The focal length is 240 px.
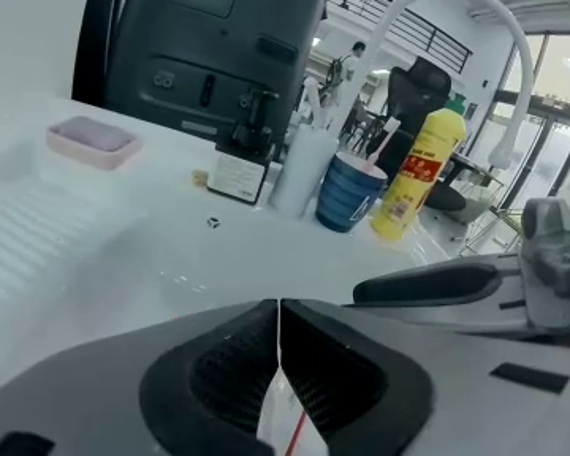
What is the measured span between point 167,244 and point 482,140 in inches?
270.18

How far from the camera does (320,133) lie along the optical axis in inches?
10.50

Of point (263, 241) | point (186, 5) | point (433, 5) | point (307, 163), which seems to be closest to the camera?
point (307, 163)

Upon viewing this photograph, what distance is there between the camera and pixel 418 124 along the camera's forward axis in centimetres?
131.5

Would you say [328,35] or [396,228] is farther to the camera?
[328,35]

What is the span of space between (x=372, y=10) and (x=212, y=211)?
6.266 meters

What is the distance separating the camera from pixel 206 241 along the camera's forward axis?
1.016ft

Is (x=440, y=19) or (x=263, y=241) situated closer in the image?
(x=263, y=241)

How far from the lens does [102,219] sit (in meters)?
0.245

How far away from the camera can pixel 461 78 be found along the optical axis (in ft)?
15.395

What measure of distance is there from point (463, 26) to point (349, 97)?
731.4 centimetres

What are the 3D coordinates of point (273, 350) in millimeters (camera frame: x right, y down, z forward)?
(-5, 57, 107)

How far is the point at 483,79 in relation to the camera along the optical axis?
4.238m

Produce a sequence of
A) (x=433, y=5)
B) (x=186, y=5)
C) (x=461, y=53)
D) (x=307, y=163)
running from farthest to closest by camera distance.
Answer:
1. (x=461, y=53)
2. (x=433, y=5)
3. (x=186, y=5)
4. (x=307, y=163)

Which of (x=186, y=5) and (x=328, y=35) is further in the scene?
(x=328, y=35)

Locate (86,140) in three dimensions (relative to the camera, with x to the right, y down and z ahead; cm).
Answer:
(-24.7, -9.9, 22.8)

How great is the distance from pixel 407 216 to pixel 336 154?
5.74 inches

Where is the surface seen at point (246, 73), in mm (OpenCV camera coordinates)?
(-100, -396, 528)

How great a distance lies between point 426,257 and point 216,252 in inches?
12.11

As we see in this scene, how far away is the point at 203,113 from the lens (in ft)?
1.827

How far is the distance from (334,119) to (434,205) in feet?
3.809

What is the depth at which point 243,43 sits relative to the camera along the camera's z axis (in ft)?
1.560

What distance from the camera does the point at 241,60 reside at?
50.3 centimetres
